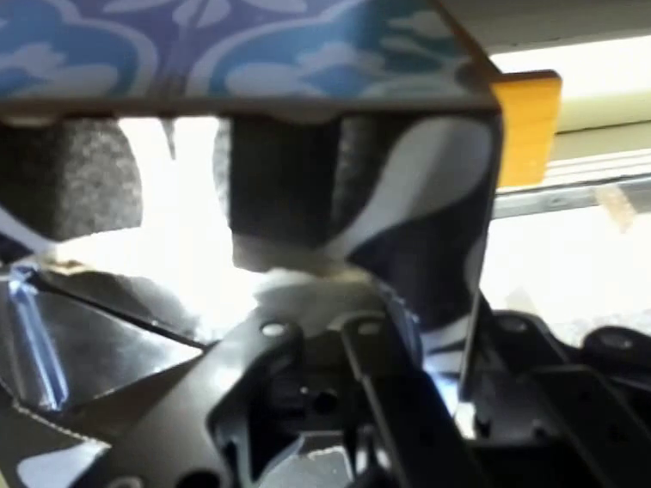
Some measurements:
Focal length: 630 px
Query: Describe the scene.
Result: A box-like item with a blue, purple and white pattern fills the upper part of the view, with a small orange-yellow piece sticking out at its right. Black gripper parts reach in from the bottom, near a crinkled, shiny, clear-looking material on the left. Bright light comes in from the right and shines off the surfaces, and the picture is blurry.
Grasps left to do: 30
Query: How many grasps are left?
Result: There are 30 grasps left to do.
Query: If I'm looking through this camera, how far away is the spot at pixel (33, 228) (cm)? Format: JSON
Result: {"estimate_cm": 11.3}
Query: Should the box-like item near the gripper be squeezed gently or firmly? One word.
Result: Gently
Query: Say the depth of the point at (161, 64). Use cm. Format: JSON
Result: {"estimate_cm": 11.2}
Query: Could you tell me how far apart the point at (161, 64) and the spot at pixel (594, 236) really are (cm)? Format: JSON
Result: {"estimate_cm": 61.0}
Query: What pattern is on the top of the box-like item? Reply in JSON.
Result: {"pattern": "curving floral shapes", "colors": ["blue", "purple", "white"]}
